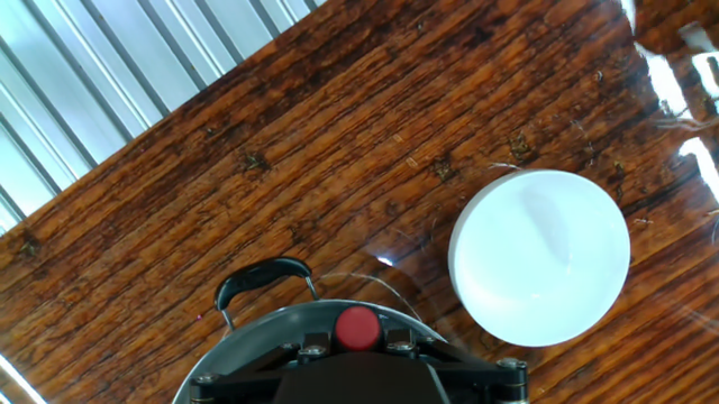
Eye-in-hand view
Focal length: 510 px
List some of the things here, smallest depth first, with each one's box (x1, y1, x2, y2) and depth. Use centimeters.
metal pot: [173, 257, 445, 404]; 42.6 cm
white bowl: [448, 169, 630, 347]; 47.7 cm

